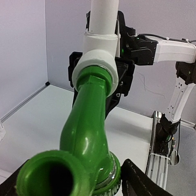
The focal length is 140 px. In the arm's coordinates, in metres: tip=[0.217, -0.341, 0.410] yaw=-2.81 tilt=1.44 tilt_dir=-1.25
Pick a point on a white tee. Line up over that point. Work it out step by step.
White tee: pixel (101, 57)
Going straight down, the gripper lands at: (80, 165)
Offset right in the image ~ 0.014 m
Offset up in the image ~ 0.056 m
Image right, in the arm's axes = (cos(yaw), sin(yaw)) = (cos(-2.81), sin(-2.81)) = (-0.946, -0.326)
Image up, in the arm's axes = (-sin(yaw), cos(yaw)) = (0.326, -0.946)
Move = offset right * image right + offset up * image up = 0.014 * (-0.946, -0.326) + 0.056 * (0.326, -0.946) = (0.005, -0.058) m
Goal = tip + move = (0.217, -0.341) + (0.005, -0.058) = (0.222, -0.399) m
Distance to move = sqrt(0.005**2 + (-0.058)**2) = 0.058 m
Already lined up (within 0.02 m)? 0.058 >= 0.02, so no
